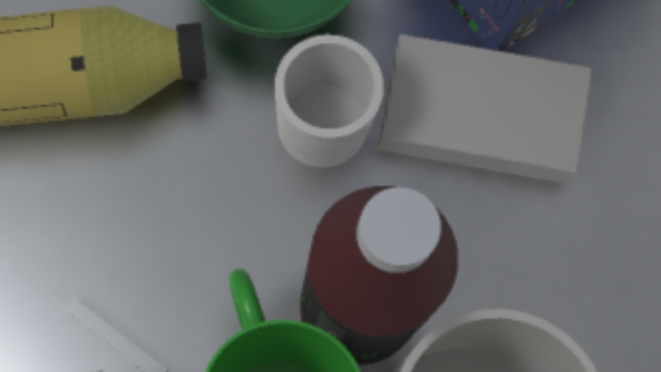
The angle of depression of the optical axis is 73°.
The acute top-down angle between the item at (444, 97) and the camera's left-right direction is 10°.
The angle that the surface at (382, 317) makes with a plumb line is 28°.
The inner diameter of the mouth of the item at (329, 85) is 0.045 metres.
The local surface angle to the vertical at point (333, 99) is 89°.
